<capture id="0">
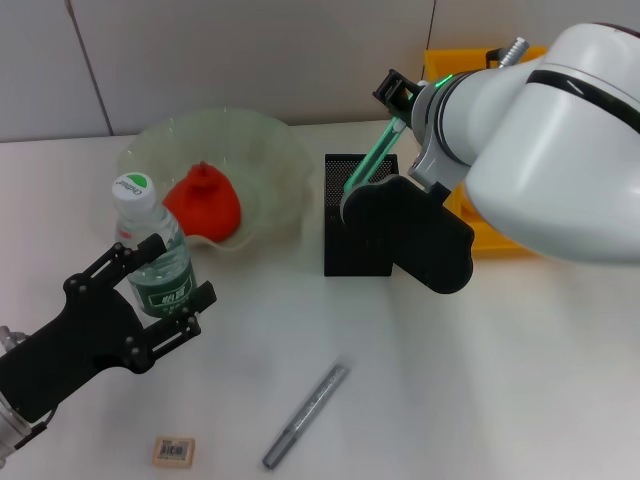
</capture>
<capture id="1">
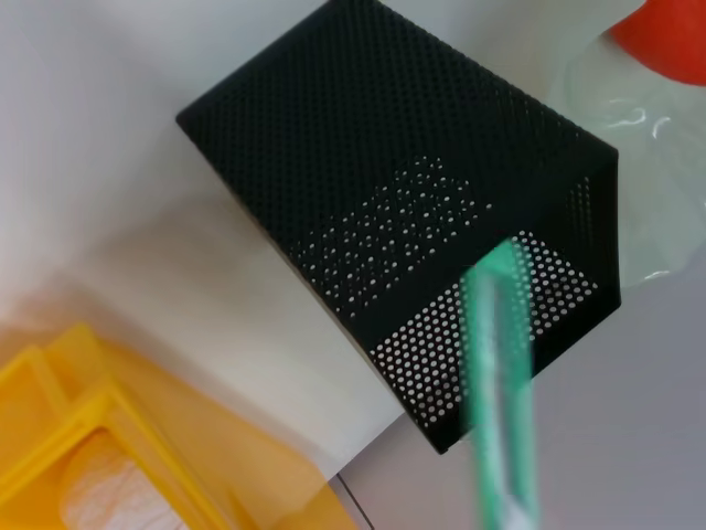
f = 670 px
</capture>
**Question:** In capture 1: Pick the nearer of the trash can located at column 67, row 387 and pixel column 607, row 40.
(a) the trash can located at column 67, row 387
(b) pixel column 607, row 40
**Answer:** a

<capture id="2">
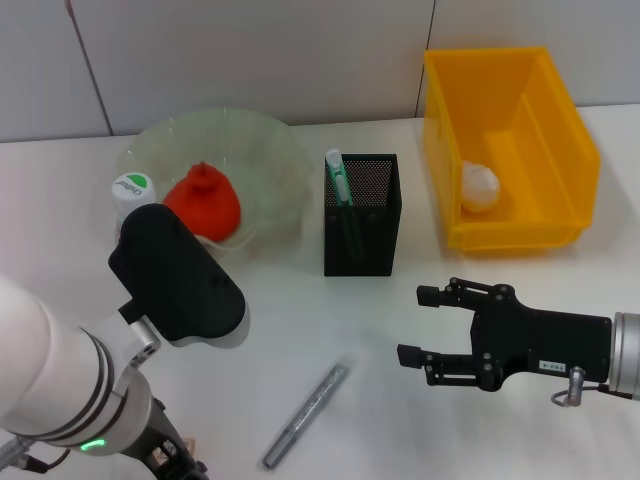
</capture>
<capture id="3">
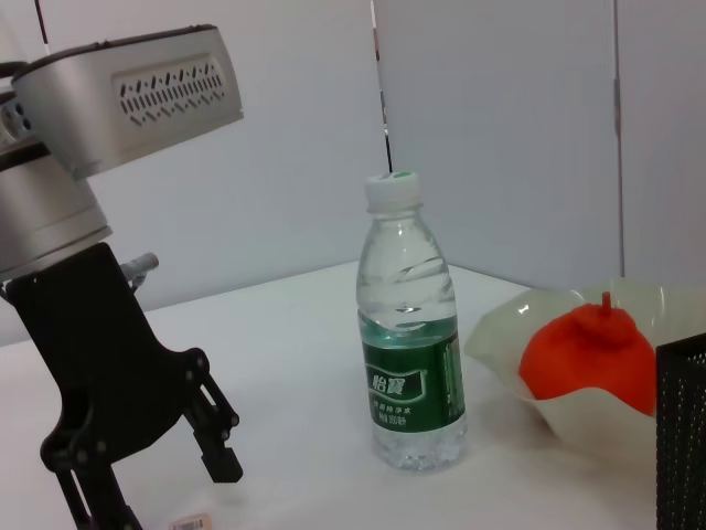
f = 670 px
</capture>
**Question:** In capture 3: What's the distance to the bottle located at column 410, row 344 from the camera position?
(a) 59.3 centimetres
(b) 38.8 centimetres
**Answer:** b

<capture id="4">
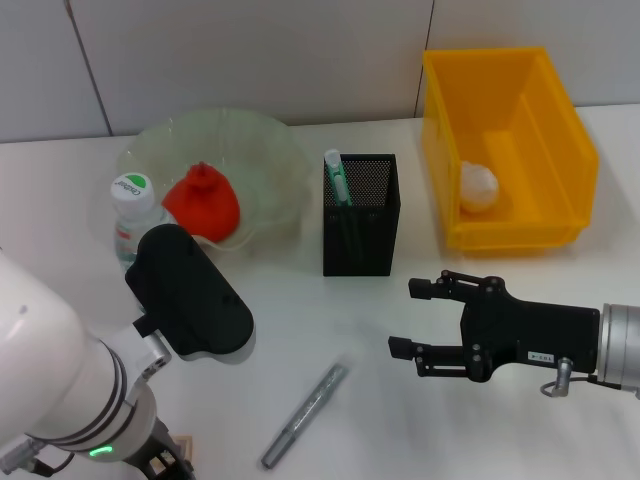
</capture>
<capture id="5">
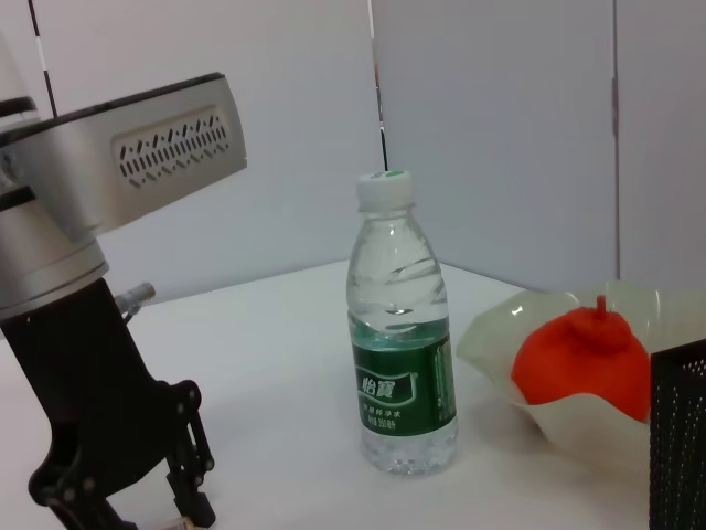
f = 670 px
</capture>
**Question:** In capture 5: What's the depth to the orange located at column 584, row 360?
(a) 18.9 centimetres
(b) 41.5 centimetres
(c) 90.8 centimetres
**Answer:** b

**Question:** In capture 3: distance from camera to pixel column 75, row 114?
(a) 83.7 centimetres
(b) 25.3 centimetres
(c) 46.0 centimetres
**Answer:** b

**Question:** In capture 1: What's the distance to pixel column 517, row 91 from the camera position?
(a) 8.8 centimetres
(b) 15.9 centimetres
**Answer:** b

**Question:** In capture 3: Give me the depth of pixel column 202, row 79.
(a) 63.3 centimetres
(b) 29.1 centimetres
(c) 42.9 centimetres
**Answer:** b

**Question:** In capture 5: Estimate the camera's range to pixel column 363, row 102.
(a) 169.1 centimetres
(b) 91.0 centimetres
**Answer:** b

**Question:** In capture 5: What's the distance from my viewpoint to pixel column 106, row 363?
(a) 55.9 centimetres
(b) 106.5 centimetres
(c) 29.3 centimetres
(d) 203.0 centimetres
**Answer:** c

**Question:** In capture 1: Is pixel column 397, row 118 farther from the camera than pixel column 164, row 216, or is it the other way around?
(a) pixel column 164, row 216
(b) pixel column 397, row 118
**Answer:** a

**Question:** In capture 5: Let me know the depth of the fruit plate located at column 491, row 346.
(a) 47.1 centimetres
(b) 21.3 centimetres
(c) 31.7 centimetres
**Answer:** a

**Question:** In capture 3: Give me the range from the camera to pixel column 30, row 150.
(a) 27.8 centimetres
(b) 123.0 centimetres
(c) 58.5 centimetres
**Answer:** a

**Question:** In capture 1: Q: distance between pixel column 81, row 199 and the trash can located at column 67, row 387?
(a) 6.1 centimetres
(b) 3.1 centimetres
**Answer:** a

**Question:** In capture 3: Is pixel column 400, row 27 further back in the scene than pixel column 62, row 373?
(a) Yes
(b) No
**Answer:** a

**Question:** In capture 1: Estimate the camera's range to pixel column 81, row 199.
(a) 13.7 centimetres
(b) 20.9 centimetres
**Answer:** b

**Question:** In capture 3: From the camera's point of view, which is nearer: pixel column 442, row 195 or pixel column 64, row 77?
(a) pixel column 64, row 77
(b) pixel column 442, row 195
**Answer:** a

